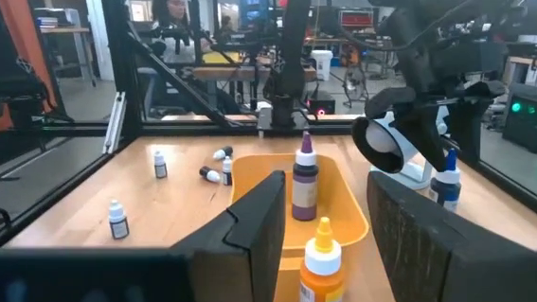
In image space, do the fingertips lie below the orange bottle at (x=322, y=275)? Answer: No.
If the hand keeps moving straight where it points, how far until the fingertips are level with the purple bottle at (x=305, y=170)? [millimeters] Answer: The purple bottle at (x=305, y=170) is 263 millimeters ahead.
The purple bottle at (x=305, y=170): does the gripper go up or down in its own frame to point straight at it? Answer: In the tool frame, pointing straight at the purple bottle at (x=305, y=170) requires the gripper to move down.
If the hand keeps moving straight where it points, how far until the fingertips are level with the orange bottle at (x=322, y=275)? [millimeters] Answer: The orange bottle at (x=322, y=275) is 77 millimeters ahead.
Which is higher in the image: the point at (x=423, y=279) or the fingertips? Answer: In the image, the fingertips appear higher than the point at (x=423, y=279).
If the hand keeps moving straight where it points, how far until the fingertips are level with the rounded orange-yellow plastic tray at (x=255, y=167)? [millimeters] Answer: The rounded orange-yellow plastic tray at (x=255, y=167) is 300 millimeters ahead.
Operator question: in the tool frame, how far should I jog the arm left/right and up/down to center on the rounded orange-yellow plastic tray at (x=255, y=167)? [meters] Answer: In the gripper's frame, pointing the fingers straight at the rounded orange-yellow plastic tray at (x=255, y=167) calls for a shift of 0.075 meters left and 0.138 meters down.
